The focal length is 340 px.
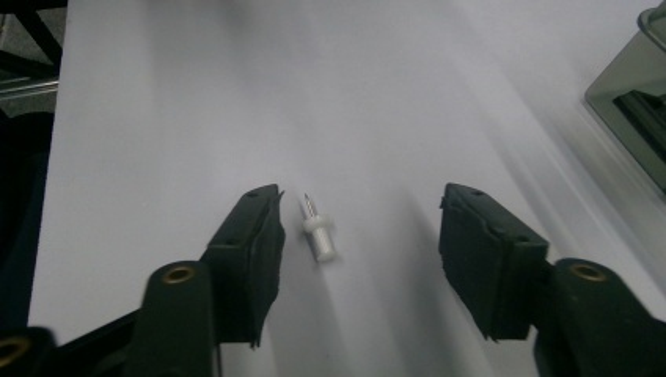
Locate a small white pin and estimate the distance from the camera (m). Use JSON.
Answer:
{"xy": [318, 231], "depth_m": 0.110}

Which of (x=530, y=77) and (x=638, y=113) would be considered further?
(x=530, y=77)

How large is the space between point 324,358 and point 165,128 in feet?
0.334

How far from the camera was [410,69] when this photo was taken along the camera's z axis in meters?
0.146

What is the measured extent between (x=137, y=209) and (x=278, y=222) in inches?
2.30

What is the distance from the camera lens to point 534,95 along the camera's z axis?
0.139 m

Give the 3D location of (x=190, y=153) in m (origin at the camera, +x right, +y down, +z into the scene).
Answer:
(-0.053, -0.013, 0.127)

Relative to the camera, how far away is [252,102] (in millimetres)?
138

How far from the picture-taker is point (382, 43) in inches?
6.07

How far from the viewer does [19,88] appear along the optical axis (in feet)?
3.347

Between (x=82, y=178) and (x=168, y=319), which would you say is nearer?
(x=168, y=319)

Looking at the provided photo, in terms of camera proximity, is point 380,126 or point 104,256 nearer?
point 104,256

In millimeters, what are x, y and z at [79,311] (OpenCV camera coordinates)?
(-75, 37, 100)

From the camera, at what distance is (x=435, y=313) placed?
99 mm

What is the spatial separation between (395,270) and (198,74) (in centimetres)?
11.4

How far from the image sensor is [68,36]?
0.159m

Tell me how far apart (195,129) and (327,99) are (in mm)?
53

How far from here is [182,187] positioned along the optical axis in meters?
0.120
